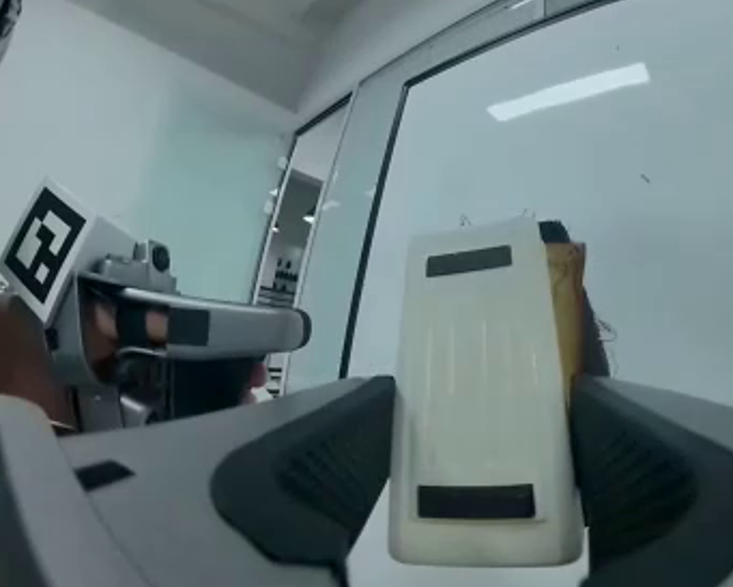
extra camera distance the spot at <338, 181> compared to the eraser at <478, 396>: 4.4 feet.
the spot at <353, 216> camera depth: 4.1 feet.
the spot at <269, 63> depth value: 7.0 feet.
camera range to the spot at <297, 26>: 7.0 feet.
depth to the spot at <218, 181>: 6.7 feet.
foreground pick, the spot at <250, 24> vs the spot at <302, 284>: The spot at <302, 284>.
